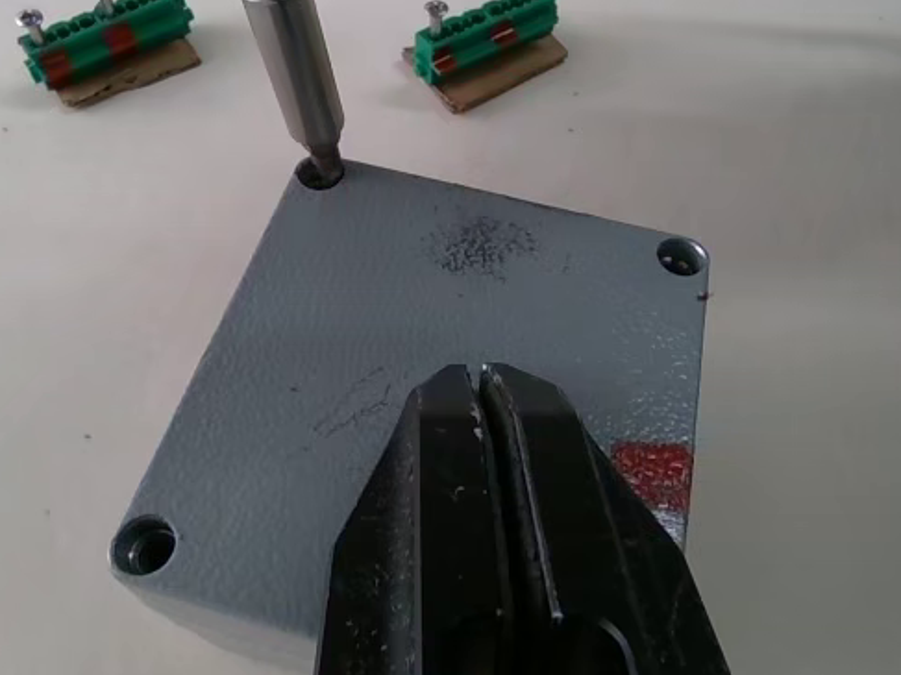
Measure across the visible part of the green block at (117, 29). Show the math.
Real span ≈ 4.8 cm
Endpoints: (27, 68), (184, 1)
Span in pixels = sqrt((184 - 27)^2 + (68 - 1)^2) = 171 px
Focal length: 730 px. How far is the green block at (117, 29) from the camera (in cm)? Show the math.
Distance from the camera = focal length * real span / span in pixels = 730 * 4.8 / 171 = 20.5 cm
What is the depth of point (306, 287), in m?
0.11
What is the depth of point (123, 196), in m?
0.19
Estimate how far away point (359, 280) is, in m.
0.11
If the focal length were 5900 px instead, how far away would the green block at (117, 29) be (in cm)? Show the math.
Distance from the camera = focal length * real span / span in pixels = 5900 * 4.8 / 171 = 165.6 cm
